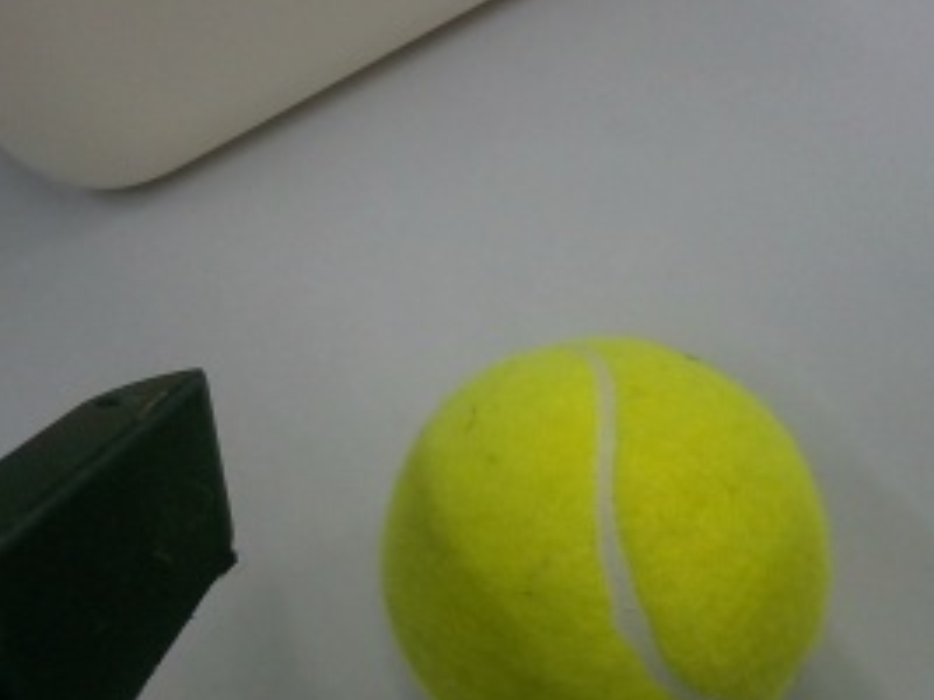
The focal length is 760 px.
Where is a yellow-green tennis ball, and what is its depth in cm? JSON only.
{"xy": [603, 568], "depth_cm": 8.8}
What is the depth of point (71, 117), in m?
0.18
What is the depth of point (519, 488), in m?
0.09
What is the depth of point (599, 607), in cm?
8.8
